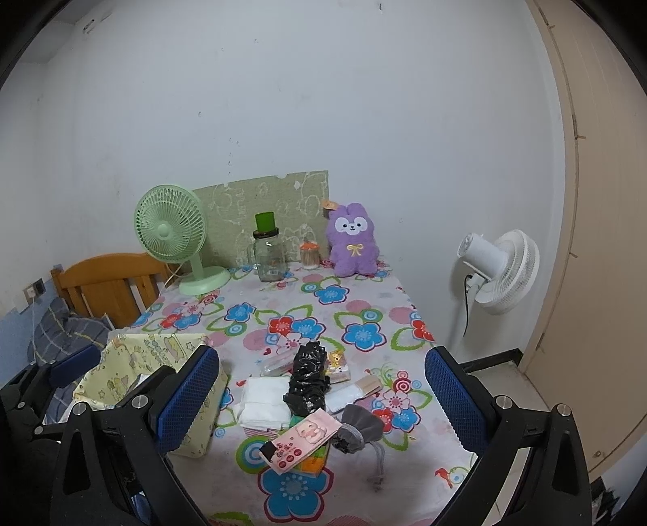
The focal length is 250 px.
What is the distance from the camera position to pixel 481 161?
67.7 cm

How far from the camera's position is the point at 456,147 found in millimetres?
664

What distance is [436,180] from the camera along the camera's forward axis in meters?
0.71

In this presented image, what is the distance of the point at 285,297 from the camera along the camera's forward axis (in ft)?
1.99

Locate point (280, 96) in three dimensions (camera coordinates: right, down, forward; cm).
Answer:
(-12.3, -54.4, 60.1)

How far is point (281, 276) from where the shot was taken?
2.295 ft

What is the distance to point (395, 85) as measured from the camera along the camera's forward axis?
584 mm

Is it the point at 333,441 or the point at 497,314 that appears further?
the point at 497,314

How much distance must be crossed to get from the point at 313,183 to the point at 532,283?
72.5cm

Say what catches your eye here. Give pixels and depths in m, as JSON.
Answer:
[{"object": "grey pouch", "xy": [358, 431], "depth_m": 0.241}]

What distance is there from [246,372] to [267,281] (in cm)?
34.7

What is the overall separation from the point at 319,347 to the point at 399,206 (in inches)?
23.14

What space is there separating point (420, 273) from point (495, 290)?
0.954ft

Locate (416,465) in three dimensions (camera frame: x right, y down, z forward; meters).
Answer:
(0.110, 0.217, 0.212)

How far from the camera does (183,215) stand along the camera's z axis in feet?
1.74

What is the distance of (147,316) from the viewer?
563 mm

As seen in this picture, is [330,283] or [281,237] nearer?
[330,283]

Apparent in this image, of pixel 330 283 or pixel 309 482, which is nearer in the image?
pixel 309 482
